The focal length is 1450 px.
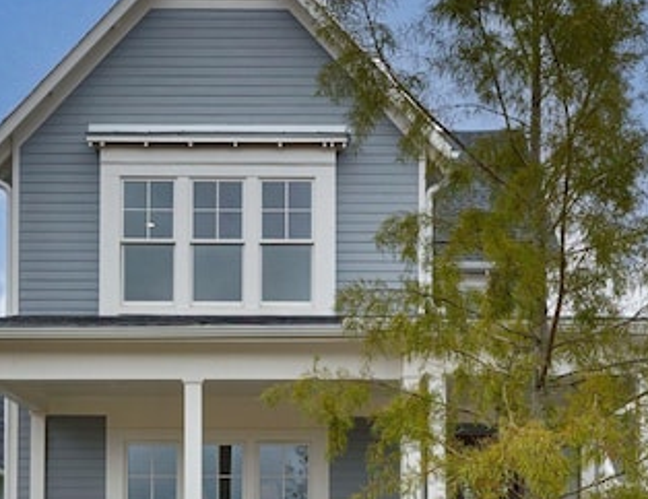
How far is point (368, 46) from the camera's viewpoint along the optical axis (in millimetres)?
10012

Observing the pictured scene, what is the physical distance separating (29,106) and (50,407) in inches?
134

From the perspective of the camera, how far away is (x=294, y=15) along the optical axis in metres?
16.9

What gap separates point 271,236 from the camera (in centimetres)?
1642

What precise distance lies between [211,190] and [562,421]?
326 inches

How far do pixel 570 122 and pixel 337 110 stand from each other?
7647 mm

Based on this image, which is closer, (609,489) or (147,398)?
(609,489)

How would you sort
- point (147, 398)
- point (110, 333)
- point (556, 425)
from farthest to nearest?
point (147, 398) > point (110, 333) > point (556, 425)

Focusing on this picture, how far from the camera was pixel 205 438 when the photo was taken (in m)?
16.4

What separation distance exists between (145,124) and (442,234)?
6.84 m

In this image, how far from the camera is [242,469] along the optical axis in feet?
53.9

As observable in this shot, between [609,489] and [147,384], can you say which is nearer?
[609,489]

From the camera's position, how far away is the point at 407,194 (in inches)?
662

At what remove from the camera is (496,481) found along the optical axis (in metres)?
8.69

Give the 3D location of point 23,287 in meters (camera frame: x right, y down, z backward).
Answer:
(-3.39, 0.43, -16.21)

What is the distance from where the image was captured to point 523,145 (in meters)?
9.48

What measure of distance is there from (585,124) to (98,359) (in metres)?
6.49

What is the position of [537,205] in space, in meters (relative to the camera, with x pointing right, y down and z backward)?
(1.36, -0.28, -9.38)

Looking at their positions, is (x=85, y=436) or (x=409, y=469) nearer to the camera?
(x=409, y=469)

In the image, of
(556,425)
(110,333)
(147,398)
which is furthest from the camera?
(147,398)

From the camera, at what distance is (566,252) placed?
30.6 ft

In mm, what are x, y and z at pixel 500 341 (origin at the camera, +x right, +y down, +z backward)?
(1104, 578, -9154)

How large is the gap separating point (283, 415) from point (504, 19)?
7.83 metres
